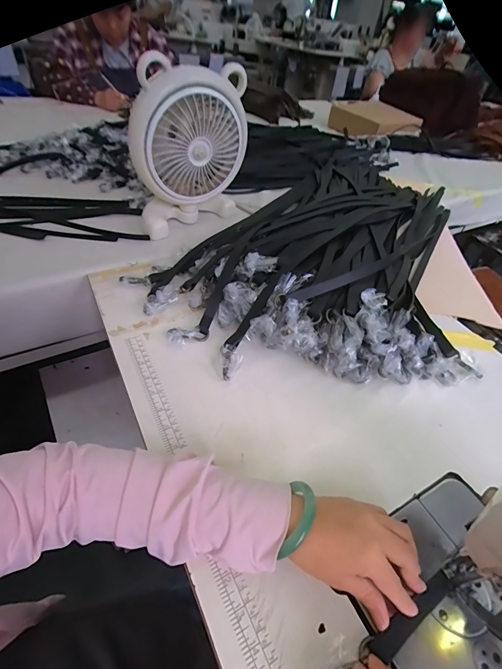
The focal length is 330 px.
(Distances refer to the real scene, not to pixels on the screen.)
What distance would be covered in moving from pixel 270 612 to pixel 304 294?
0.338 m

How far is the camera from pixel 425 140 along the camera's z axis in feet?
4.490

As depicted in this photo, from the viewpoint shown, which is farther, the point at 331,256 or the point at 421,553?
the point at 331,256

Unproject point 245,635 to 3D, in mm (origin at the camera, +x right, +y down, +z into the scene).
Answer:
(-5, 238, 259)

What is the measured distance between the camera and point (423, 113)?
1.739m

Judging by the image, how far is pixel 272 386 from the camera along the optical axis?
0.429 meters

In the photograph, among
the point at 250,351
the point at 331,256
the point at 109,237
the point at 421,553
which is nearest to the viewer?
the point at 421,553

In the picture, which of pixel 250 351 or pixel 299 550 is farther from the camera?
pixel 250 351

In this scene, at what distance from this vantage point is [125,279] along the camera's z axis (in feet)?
1.737

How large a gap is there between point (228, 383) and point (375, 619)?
0.263 meters

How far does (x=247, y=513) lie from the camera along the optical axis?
275mm

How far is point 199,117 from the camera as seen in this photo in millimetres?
581

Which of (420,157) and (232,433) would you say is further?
(420,157)

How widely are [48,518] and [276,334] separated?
30.7 cm

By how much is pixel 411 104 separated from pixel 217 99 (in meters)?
1.638

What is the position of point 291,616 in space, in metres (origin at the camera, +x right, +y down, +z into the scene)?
(0.033, 0.231, 0.270)

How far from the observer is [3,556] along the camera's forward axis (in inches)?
9.60

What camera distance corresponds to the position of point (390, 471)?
366mm

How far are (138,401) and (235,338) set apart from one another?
0.483 feet

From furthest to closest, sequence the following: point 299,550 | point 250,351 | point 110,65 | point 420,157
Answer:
point 110,65 > point 420,157 > point 250,351 > point 299,550

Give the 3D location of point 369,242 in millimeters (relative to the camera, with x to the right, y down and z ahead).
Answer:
(213, -165, 589)

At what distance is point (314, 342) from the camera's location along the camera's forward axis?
43.4 cm

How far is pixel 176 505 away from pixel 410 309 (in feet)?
1.236
